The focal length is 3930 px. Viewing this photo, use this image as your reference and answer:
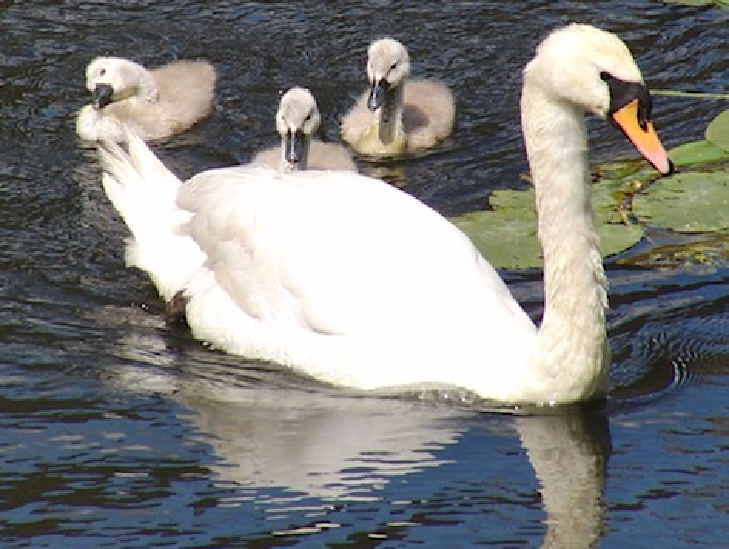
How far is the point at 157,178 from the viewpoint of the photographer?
16.6m

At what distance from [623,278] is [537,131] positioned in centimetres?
226

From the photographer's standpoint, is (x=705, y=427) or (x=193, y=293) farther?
(x=193, y=293)

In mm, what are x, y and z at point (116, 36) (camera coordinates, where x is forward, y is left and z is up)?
(20795, 1315, 1262)

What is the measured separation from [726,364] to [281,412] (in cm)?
159

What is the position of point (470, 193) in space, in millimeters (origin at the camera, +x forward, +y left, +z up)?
(17424, -472, 359)

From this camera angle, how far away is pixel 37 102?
19420 mm

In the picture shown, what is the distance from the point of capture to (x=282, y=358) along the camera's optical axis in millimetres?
14040

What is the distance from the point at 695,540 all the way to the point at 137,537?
1576 mm

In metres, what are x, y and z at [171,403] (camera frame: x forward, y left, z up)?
(13.30, 0.65, -0.44)

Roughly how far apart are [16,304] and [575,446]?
3.10 metres

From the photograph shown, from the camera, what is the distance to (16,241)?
637 inches

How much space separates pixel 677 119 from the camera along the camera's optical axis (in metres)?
18.3

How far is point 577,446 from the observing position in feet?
41.2

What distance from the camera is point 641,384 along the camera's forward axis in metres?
13.5

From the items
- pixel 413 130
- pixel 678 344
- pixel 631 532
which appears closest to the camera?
pixel 631 532

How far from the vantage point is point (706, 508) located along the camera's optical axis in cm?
1146

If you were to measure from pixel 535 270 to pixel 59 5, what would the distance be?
252 inches

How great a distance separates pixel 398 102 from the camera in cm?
1875

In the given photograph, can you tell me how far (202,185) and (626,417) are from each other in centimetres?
331

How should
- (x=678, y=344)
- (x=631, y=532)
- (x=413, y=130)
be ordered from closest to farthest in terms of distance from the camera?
(x=631, y=532)
(x=678, y=344)
(x=413, y=130)

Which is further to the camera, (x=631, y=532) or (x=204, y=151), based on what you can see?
(x=204, y=151)

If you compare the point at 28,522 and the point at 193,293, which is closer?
the point at 28,522
